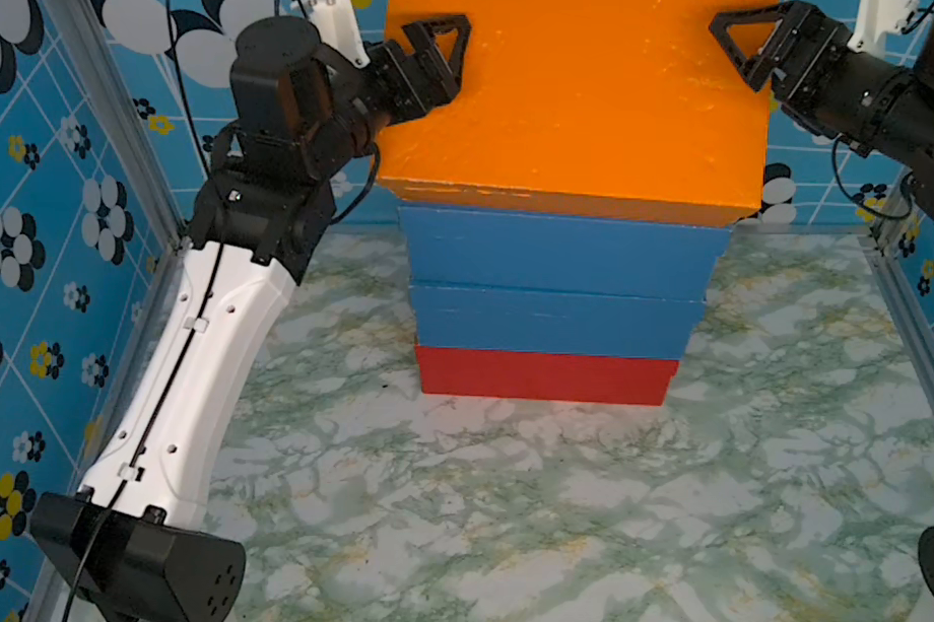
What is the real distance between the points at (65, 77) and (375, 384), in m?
0.57
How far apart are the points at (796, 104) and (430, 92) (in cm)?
27.9
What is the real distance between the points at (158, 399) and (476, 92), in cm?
36.5
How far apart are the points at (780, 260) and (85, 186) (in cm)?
103.7
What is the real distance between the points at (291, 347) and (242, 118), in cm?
62.6
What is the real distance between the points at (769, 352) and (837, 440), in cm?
15.2
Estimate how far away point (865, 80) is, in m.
0.52
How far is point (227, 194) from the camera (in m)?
0.51
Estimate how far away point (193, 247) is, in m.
0.50
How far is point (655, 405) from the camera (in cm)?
101.5
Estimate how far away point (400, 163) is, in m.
0.65
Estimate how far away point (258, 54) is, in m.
0.49
